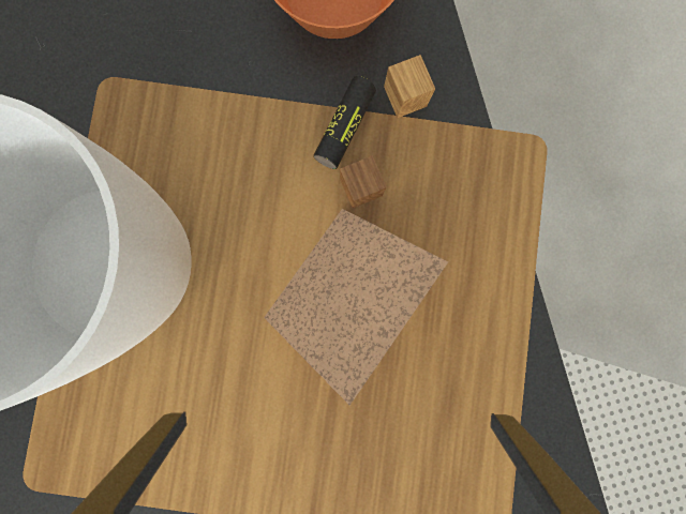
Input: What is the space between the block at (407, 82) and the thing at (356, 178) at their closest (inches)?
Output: ~2 inches
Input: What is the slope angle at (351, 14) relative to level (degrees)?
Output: ~0°
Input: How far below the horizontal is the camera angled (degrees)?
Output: ~86°
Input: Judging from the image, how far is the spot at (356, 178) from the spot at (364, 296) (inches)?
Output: ~3 inches
